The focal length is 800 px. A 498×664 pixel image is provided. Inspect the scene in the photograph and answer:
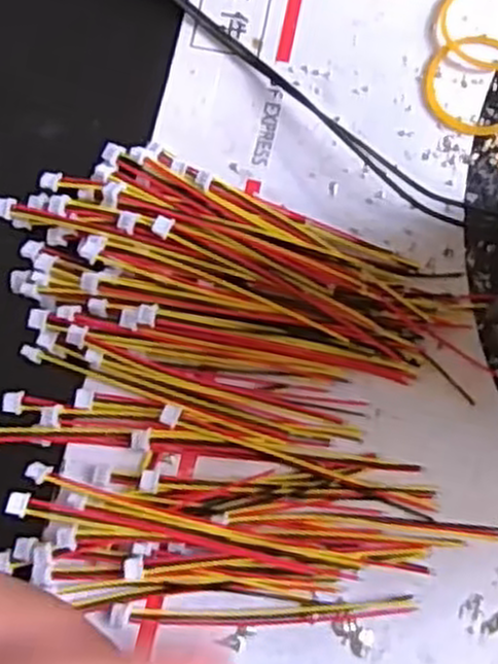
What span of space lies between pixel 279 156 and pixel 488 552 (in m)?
0.119

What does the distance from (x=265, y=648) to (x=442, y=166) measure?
0.434 feet

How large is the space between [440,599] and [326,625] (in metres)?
0.029

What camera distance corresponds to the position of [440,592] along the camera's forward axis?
0.661ft

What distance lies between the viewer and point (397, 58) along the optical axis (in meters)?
0.221

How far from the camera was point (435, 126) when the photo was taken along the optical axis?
218mm

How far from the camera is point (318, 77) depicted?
22.4 cm

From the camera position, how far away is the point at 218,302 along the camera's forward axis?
0.208m

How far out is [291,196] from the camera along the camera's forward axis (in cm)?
22.1

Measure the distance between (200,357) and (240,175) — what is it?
0.171 ft

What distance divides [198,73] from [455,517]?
0.141 m

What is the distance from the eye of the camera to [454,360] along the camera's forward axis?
0.209 m

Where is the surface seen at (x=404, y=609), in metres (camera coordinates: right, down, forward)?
(0.039, 0.068, 0.201)

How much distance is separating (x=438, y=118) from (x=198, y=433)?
0.108 metres

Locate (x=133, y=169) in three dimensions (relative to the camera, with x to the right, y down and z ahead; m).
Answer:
(-0.031, -0.045, 0.223)

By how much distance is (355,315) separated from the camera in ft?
0.665

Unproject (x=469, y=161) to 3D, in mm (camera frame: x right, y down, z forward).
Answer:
(62, -48, 215)

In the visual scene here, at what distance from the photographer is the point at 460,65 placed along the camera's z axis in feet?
0.717
